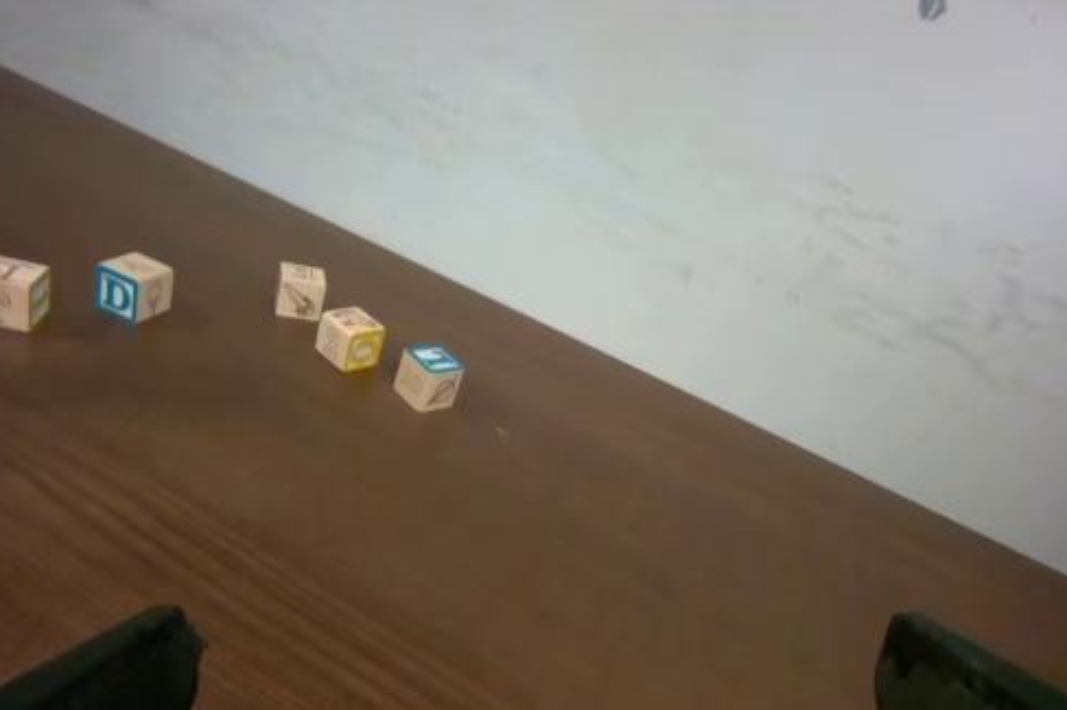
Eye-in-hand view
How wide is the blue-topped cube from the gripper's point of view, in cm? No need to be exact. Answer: 4
